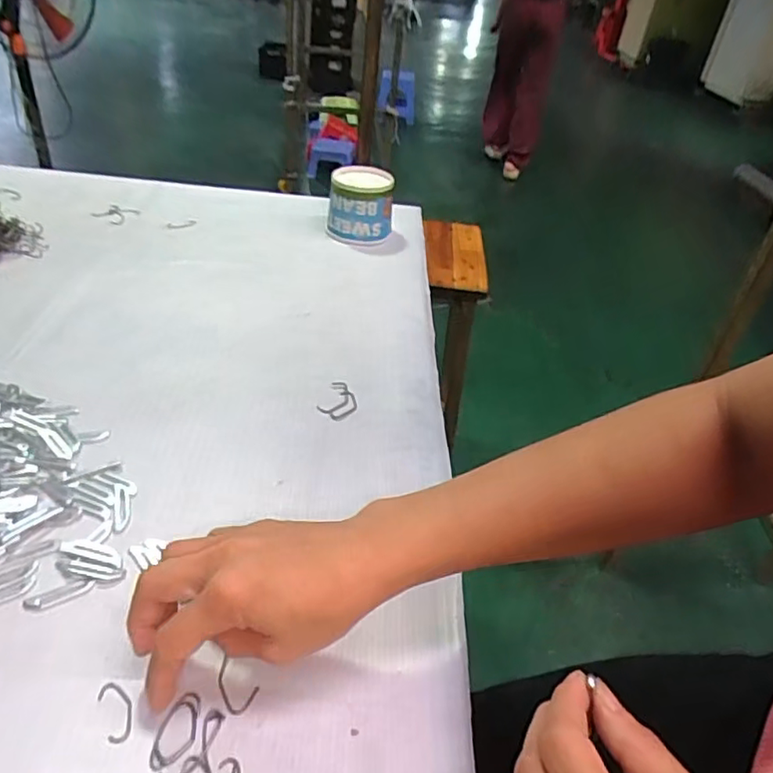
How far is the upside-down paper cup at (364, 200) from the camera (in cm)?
77.9
